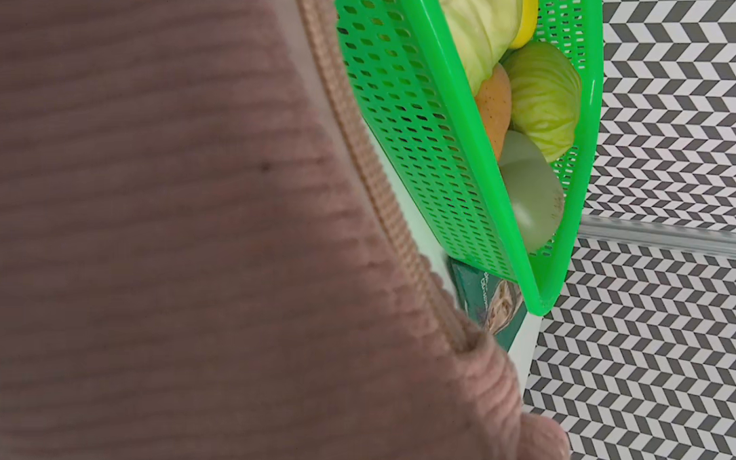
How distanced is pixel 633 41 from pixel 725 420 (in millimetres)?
585

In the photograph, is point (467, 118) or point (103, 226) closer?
point (103, 226)

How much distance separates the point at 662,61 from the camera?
0.47 meters

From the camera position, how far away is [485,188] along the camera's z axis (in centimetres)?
24.2

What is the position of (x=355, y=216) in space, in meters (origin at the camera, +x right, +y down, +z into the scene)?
(-0.001, -0.002, 0.069)

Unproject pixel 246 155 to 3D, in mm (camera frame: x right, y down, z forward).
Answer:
(-15, -9, 66)

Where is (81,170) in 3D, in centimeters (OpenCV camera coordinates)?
(-3.6, -0.7, 7.3)

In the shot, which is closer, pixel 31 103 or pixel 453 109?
pixel 31 103

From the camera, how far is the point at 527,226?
1.077ft

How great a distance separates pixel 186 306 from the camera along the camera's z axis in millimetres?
74

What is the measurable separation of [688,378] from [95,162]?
2.805 feet

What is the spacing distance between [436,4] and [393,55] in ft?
0.12

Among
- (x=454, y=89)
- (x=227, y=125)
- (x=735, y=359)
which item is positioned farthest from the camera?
(x=735, y=359)

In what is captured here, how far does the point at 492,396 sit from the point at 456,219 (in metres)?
0.25

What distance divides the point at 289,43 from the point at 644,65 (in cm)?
56.4

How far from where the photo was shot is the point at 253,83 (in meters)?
0.07

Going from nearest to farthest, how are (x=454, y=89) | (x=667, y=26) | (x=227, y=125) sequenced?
(x=227, y=125), (x=454, y=89), (x=667, y=26)

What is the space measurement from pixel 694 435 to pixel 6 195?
0.86 meters

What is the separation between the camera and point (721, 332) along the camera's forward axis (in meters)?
0.65

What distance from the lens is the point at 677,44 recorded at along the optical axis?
445mm

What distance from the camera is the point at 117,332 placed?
0.256 feet

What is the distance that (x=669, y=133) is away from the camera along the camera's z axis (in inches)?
21.93
